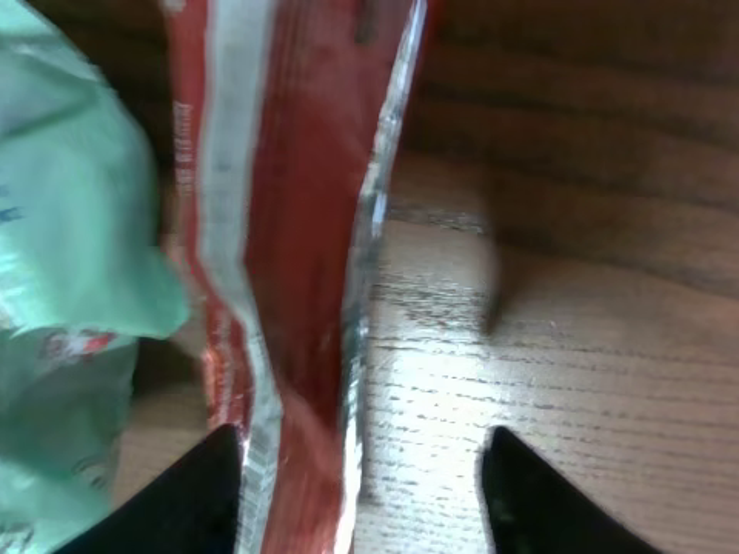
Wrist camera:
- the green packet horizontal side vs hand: Left.
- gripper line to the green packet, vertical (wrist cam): Up by 4.1 centimeters.
